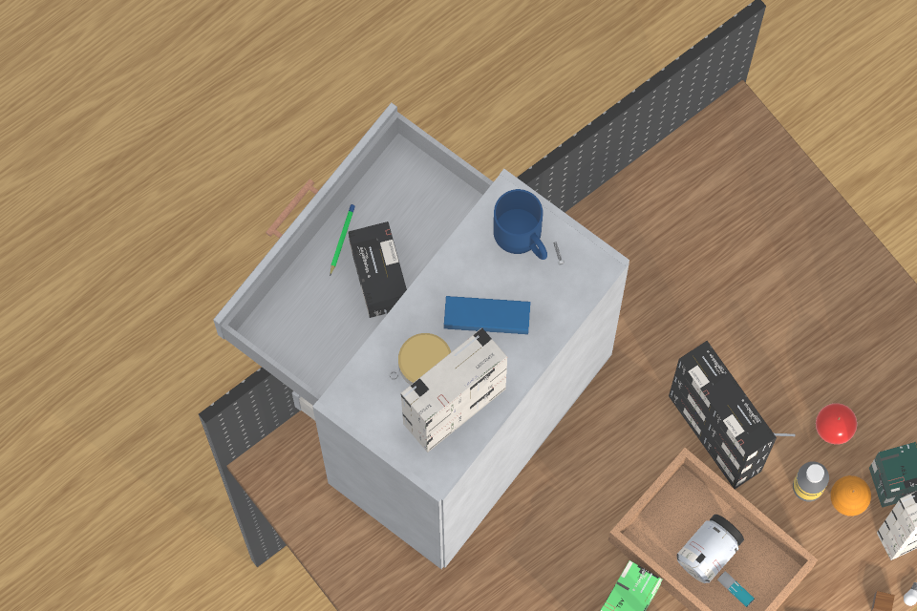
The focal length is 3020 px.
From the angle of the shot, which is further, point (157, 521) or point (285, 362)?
point (157, 521)

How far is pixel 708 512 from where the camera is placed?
5.290 meters

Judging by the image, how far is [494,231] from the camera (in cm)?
479.2

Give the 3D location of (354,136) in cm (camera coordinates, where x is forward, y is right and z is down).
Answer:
(647.9, -22.3, -36.4)

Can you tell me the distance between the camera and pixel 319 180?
6.453 m

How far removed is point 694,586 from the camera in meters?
5.255

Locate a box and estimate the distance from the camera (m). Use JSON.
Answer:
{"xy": [454, 389], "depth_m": 4.543}

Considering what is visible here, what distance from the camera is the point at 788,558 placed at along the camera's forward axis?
17.281 ft

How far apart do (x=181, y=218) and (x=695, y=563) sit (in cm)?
171.3

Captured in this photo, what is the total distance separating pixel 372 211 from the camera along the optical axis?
194.91 inches

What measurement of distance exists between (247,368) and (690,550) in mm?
1446

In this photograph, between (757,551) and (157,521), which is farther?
(157,521)

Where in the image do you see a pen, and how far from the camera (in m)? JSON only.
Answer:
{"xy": [342, 238], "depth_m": 4.930}

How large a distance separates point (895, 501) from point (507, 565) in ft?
2.254

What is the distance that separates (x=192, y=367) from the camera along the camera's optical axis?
634.3 centimetres

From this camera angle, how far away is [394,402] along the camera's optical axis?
4.751m

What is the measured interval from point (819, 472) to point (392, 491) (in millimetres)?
780

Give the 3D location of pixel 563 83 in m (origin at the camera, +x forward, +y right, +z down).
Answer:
(6.511, 0.226, -0.479)

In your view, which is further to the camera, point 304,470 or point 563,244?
point 304,470
